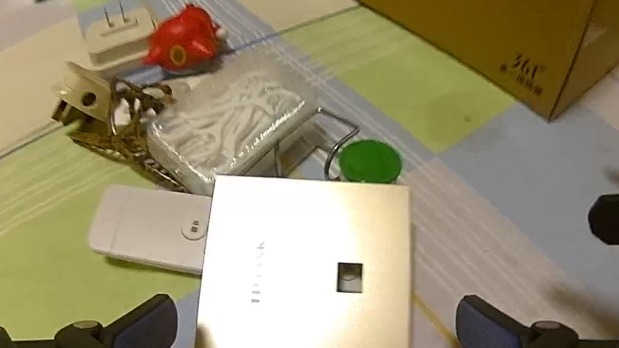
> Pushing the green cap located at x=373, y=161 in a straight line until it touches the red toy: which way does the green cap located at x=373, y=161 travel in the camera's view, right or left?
left
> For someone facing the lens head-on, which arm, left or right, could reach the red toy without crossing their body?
right
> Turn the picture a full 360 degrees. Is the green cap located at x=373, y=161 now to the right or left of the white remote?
right
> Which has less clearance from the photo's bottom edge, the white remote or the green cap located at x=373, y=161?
the white remote
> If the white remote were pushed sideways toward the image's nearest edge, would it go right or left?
left
